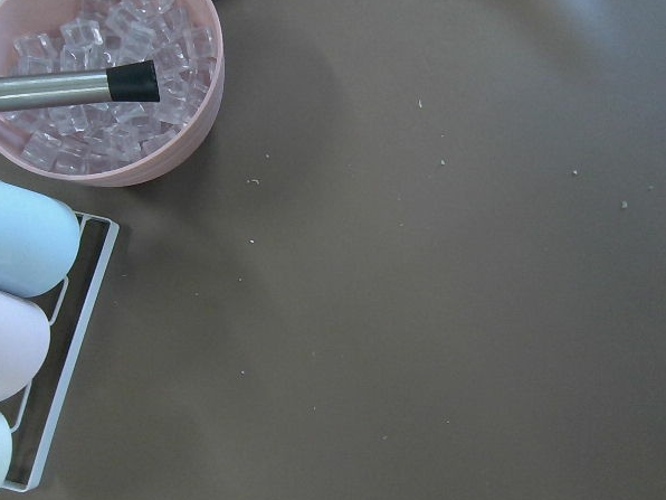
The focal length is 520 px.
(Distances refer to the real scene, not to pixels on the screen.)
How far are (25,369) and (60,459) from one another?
0.117 meters

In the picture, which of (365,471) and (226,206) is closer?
(365,471)

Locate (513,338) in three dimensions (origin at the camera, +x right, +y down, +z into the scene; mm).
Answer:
(147, 72, 425)

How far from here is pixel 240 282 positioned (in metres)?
0.446

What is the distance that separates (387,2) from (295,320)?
0.315m

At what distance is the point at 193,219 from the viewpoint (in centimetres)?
46.0

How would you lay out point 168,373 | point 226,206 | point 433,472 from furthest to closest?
point 226,206, point 168,373, point 433,472

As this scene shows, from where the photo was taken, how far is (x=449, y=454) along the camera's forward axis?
1.339ft

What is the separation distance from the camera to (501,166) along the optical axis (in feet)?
1.503

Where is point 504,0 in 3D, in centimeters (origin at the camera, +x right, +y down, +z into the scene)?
(16.3, -23.7, 49.4)

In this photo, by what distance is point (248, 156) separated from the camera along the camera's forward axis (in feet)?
1.546

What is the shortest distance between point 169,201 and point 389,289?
0.210 metres

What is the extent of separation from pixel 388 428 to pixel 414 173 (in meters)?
0.216

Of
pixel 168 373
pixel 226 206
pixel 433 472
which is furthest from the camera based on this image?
pixel 226 206

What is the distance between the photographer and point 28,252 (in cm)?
33.6

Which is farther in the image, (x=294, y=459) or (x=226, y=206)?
(x=226, y=206)

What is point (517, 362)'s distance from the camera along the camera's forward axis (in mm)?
421

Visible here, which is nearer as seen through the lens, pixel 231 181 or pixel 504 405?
pixel 504 405

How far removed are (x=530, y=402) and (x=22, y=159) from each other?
441 millimetres

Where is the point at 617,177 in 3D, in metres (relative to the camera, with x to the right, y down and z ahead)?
(0.245, -0.063, 0.451)

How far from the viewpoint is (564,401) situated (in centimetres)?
41.3

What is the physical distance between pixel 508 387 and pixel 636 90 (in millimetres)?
290

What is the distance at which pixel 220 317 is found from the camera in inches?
17.33
